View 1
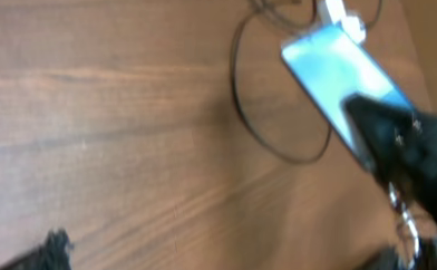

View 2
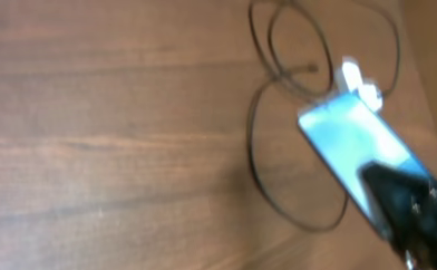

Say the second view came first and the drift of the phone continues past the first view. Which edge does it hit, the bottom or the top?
the top
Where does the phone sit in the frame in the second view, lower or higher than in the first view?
lower
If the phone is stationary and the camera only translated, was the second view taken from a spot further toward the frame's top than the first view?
yes
